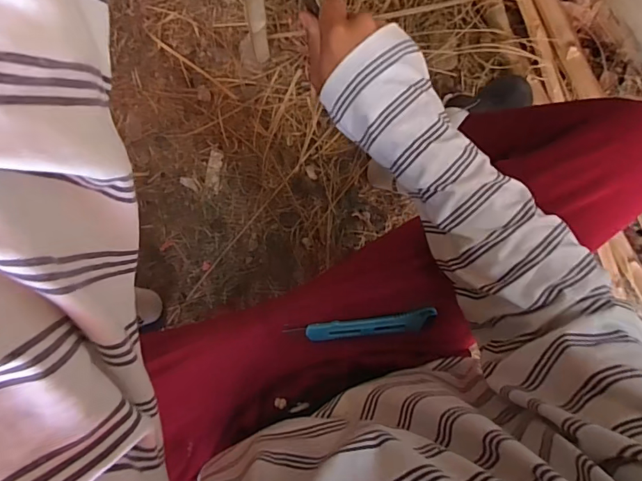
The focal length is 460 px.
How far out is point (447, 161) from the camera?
38.1 centimetres

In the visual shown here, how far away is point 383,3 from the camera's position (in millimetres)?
788

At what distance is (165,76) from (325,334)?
57.9 cm

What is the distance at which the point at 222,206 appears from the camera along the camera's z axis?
0.84m

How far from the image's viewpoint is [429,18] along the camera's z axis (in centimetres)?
80.8

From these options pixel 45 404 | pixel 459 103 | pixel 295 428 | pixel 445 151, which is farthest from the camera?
pixel 459 103

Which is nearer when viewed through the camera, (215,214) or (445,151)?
(445,151)

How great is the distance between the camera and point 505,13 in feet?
2.66

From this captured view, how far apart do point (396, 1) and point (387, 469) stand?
74.0 centimetres

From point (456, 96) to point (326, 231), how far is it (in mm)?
329

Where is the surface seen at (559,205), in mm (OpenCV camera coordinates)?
(231, -34, 447)

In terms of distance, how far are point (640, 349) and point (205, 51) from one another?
0.76m

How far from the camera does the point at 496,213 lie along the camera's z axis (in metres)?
0.39

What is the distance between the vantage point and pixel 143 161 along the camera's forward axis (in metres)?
0.82

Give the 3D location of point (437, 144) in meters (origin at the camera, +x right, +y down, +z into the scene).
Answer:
(0.096, -0.079, 0.380)

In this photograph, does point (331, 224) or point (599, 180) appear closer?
point (599, 180)

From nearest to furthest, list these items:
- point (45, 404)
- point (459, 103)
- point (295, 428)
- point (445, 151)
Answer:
1. point (45, 404)
2. point (445, 151)
3. point (295, 428)
4. point (459, 103)

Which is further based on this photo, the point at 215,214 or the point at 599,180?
the point at 215,214

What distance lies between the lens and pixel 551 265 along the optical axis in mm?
381

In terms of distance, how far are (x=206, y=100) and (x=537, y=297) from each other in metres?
0.65

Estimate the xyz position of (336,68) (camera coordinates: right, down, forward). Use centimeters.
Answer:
(1.3, -14.2, 38.0)

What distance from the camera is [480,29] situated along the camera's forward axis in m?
0.81

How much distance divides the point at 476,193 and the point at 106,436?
1.051 feet
